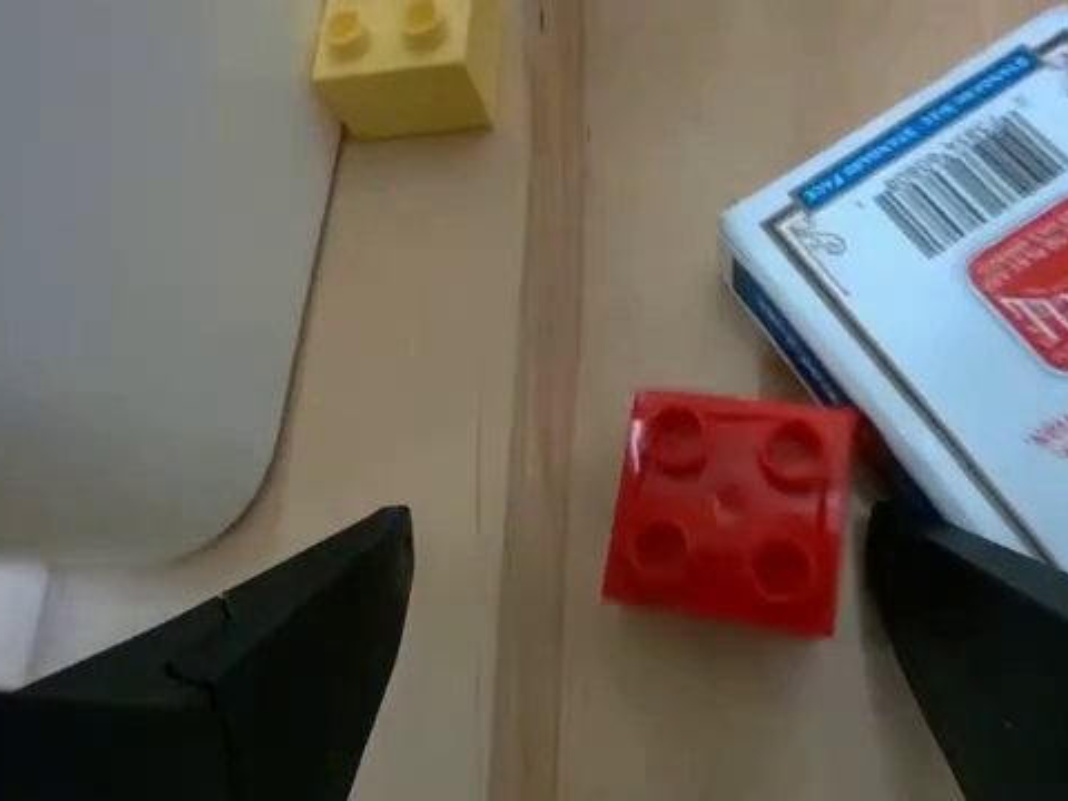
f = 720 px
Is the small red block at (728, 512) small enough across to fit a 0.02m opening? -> Nope.
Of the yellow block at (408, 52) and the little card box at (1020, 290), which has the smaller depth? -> The little card box.
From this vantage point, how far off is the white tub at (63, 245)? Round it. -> ~0.09m.
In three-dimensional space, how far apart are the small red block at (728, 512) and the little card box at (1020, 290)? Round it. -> ~0.05m.
